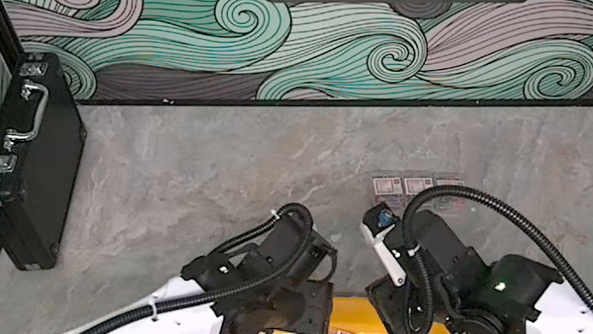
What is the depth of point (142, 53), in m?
1.19
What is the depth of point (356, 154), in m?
1.16
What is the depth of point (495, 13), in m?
1.13
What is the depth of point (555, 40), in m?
1.17
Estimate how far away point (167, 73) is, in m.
1.23
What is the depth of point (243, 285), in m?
0.59
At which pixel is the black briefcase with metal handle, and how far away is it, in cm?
(25, 184), 86.6 cm
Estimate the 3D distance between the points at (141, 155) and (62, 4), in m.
0.30
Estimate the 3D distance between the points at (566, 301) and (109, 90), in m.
0.98
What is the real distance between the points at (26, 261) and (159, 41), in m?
0.46
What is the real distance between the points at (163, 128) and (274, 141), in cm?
21.8
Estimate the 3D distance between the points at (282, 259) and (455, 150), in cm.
62.6
